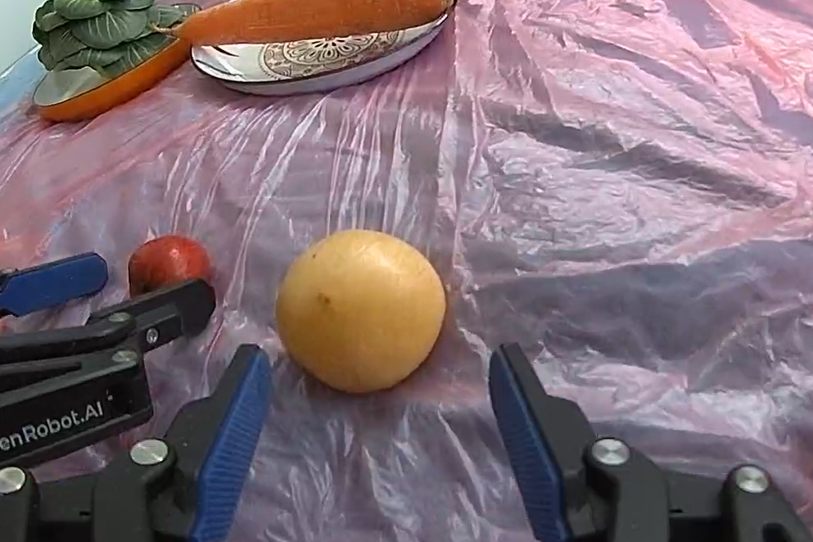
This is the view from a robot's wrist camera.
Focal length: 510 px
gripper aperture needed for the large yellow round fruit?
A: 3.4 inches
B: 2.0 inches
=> B: 2.0 inches
